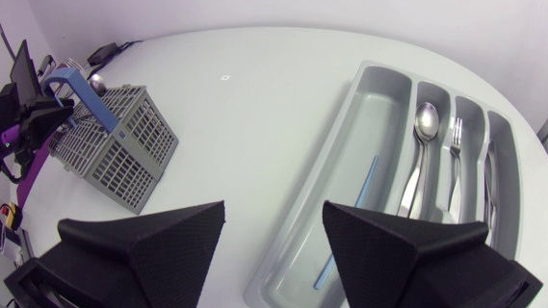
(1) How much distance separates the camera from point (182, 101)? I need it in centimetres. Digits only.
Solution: 41.0
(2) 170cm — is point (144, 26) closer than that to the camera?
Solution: Yes
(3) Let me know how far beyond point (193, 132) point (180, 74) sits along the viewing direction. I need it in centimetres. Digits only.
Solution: 13.3
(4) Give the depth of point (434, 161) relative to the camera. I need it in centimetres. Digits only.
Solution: 23.3
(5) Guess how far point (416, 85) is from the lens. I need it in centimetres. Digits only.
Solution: 25.3
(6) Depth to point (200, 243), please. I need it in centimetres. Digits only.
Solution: 8.2
